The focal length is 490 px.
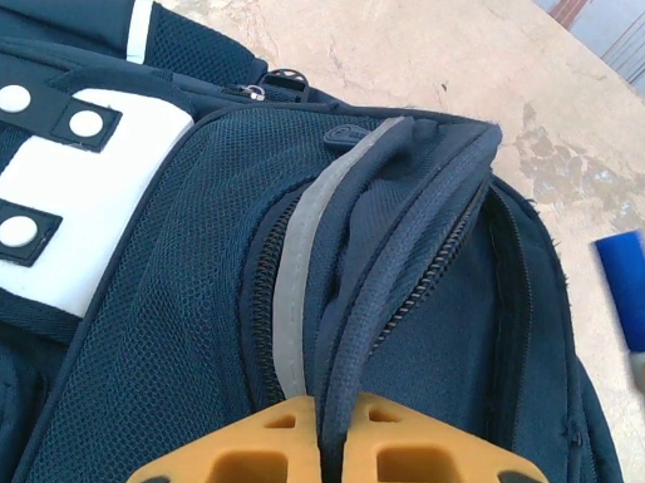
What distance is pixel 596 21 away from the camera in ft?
1.87

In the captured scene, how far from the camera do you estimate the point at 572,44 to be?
530mm

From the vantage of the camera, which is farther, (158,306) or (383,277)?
(158,306)

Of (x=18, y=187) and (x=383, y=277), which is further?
(x=18, y=187)

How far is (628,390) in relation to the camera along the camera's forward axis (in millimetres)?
338

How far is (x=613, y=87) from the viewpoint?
0.51m

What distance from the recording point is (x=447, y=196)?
8.9 cm

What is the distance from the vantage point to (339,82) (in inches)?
16.14

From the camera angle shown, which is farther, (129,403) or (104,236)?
(104,236)

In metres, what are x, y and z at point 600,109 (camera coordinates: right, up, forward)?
(0.279, 0.132, 0.487)

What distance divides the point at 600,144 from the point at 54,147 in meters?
0.46

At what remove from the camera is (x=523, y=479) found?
0.06 m

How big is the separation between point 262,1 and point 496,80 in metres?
0.23

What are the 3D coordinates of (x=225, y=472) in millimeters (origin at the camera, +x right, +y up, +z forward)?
(-14, -33, 71)

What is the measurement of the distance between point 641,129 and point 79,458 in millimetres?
558

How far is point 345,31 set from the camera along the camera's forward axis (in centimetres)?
44.3
